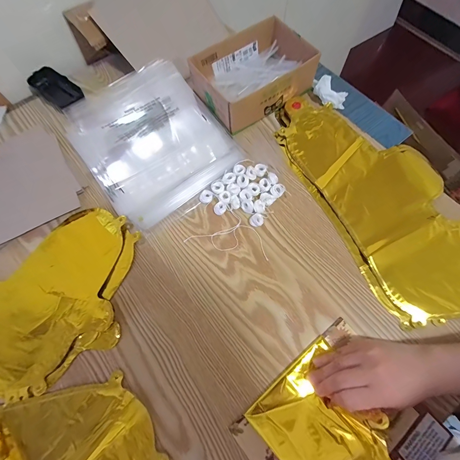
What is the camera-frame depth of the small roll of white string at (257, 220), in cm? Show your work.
Edges: (249, 220), (263, 220)
Real span parallel to the image plane: about 2.2 cm
Apparent span = 263 - 249 = 14 px
Focal length: about 260 px
Depth = focal length * real span / apparent span = 260 * 2.2 / 14 = 40.9 cm
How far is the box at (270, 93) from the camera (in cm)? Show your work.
Edges: (202, 101), (309, 43)
Real span parallel to the image plane: about 21.3 cm
Apparent span = sqrt((309 - 202)^2 + (101 - 43)^2) = 122 px
Depth = focal length * real span / apparent span = 260 * 21.3 / 122 = 45.4 cm
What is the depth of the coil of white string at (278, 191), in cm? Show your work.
Edges: (282, 185), (272, 195)
Real span parallel to the image plane: about 2.3 cm
Apparent span = sqrt((282 - 272)^2 + (195 - 185)^2) = 14 px
Depth = focal length * real span / apparent span = 260 * 2.3 / 14 = 42.7 cm
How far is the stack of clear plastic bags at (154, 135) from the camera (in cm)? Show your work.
Edges: (109, 84), (192, 198)
Real span parallel to the image plane: about 23.7 cm
Apparent span = sqrt((192 - 109)^2 + (198 - 84)^2) = 141 px
Depth = focal length * real span / apparent span = 260 * 23.7 / 141 = 43.7 cm
